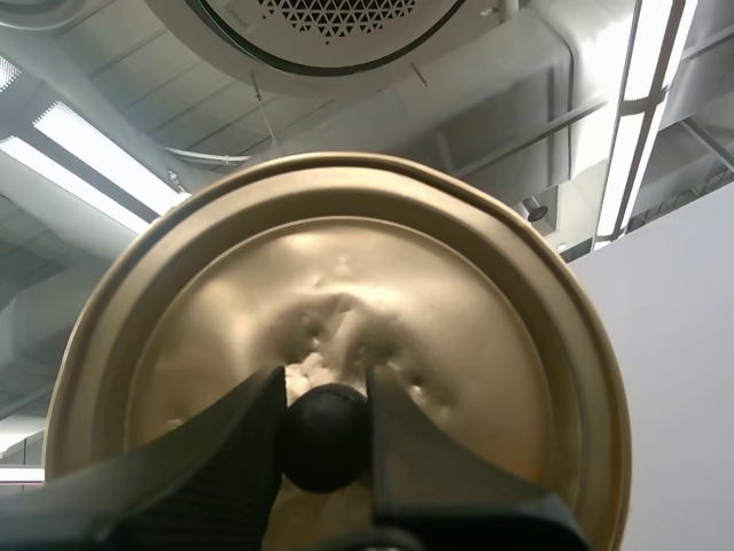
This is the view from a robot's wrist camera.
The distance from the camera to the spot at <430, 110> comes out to 5 feet.
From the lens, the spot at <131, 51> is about 4 feet away.
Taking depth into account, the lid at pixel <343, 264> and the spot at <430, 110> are 5 feet apart.
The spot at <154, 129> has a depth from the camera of 5 feet.
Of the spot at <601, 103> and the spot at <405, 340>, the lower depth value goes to the spot at <405, 340>.
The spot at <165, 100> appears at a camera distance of 5 feet.
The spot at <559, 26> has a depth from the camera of 5 feet.
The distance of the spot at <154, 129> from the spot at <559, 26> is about 5 feet.
